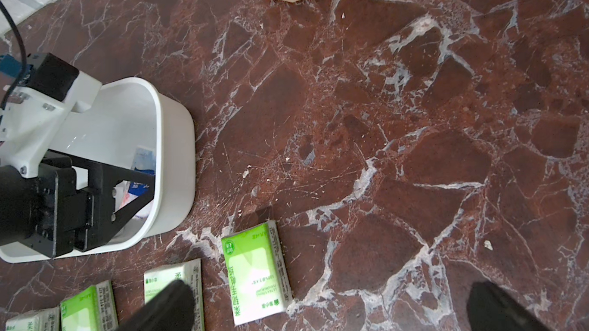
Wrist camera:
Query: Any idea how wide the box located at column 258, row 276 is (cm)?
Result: 5.3
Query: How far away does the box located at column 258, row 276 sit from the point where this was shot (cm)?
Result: 26.6
